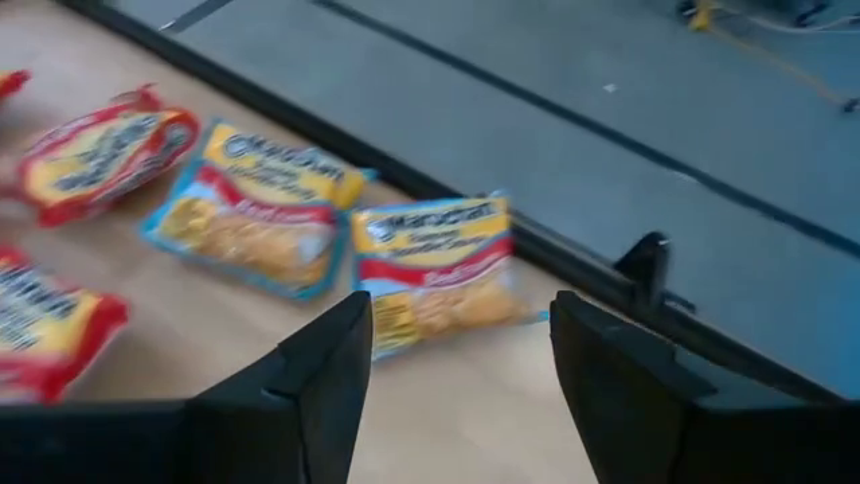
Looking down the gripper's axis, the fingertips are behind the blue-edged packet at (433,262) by 18.7 centimetres.
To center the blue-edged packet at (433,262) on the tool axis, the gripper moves 0.8 centimetres to the left and 6.7 centimetres down.
